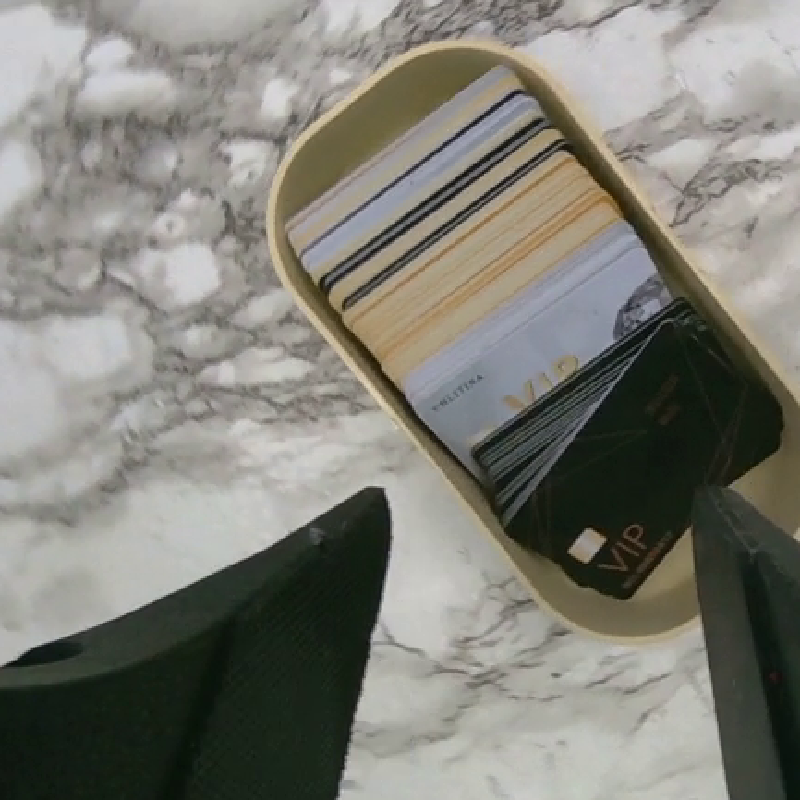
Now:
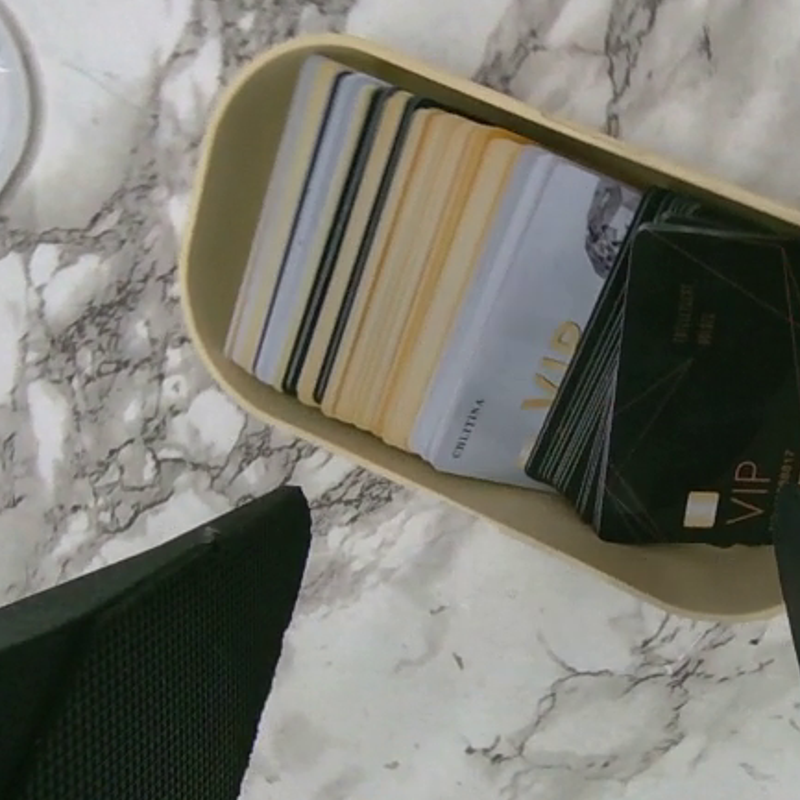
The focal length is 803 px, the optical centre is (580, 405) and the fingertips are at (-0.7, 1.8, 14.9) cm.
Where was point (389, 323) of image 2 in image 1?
[443, 282]
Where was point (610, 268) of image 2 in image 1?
[624, 336]
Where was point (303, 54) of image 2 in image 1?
[500, 60]
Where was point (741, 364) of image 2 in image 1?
[676, 452]
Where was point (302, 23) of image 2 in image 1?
[475, 29]
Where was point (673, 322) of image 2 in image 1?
[652, 396]
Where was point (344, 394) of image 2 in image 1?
[369, 315]
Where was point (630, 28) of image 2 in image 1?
[708, 187]
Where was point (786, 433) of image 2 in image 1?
[675, 518]
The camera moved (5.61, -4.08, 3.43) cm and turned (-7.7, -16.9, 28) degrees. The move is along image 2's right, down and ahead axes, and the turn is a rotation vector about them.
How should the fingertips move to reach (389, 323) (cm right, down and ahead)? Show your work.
Match in image 1: (443, 282)
Lens distortion: small
With the camera's turn undone = (443, 282) rotated by (7.7, 16.9, -28) degrees = (604, 198)
Parallax in x = 604 − 389 = 215 px
Pixels from centre = 604 − 580 = 24 px
Depth = (focal length × move right − pixels from centre × move ahead) ÷ parallax = (803 × 5.61 − 24 × 3.43) ÷ 215 = (4504.83 − 82.32) ÷ 215 = 4422.51 ÷ 215 = 20.6 cm
Right of the camera = (x − centre x) × depth ÷ focal length = (389 − 580) × 20.6 ÷ 803 = -4.9 cm
Down from the camera = (y − centre y) × depth ÷ focal length = (323 − 405) × 20.6 ÷ 803 = -2.1 cm
Offset = (right, down, depth) − fingertips = (-4.9, -2.1, 20.6) − (-0.7, 1.8, 14.9) = (-4.2, -3.9, 5.7) cm
Between the fingers? no
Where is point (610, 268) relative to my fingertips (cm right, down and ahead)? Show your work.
Match in image 1: (624, 336)
Lens distortion: small
With the camera's turn undone = (624, 336) rotated by (7.7, 16.9, -28) degrees = (798, 148)
Parallax in x = 798 − 610 = 188 px
Pixels from centre = 798 − 580 = 218 px
Depth = (focal length × move right − pixels from centre × move ahead) ÷ parallax = (803 × 5.61 − 218 × 3.43) ÷ 188 = (4504.83 − 747.74) ÷ 188 = 3757.09 ÷ 188 = 20.0 cm
Right of the camera = (x − centre x) × depth ÷ focal length = (610 − 580) × 20.0 ÷ 803 = 0.7 cm
Down from the camera = (y − centre y) × depth ÷ focal length = (268 − 405) × 20.0 ÷ 803 = -3.4 cm
Offset = (right, down, depth) − fingertips = (0.7, -3.4, 20.0) − (-0.7, 1.8, 14.9) = (1.4, -5.2, 5.1) cm
Between the fingers? no
